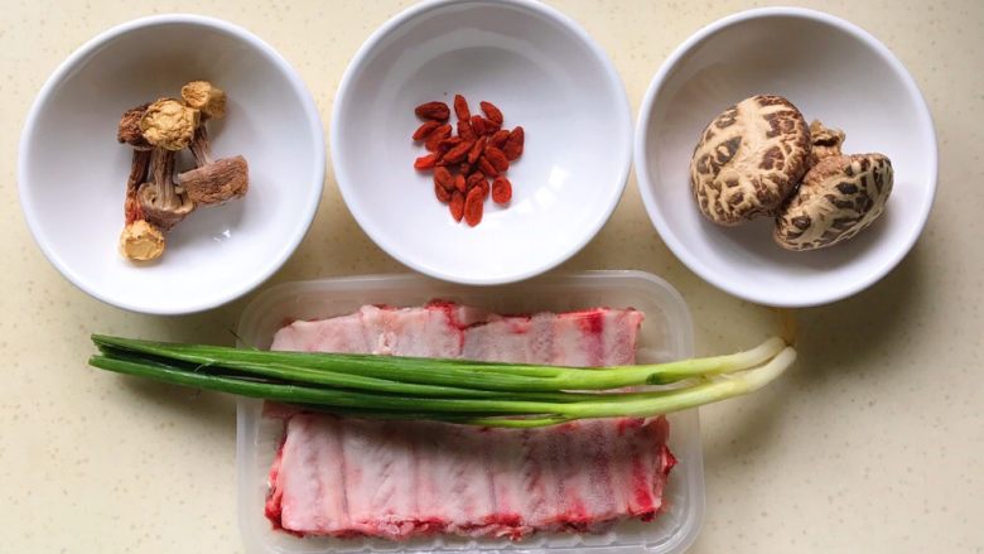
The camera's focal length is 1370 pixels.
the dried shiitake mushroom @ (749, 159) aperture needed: 2.1 inches
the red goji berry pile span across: 1.8 inches
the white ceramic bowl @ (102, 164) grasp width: 4.5 inches
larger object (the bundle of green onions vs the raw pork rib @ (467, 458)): the bundle of green onions
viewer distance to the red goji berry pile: 21.8 inches
